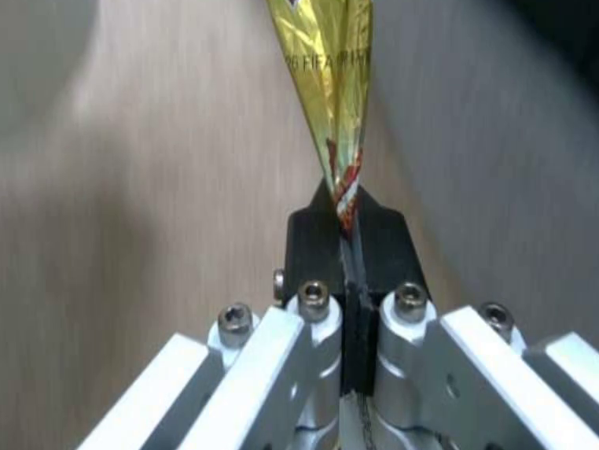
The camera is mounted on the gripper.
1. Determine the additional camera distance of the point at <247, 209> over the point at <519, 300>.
The point at <247, 209> is farther by 0.075 m.
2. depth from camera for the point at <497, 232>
0.334 m.
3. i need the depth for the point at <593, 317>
0.271 m or so.
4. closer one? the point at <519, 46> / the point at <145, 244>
It's the point at <519, 46>.
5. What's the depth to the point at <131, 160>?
Approximately 0.407 m.
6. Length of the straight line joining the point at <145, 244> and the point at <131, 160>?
Close to 0.075 m.
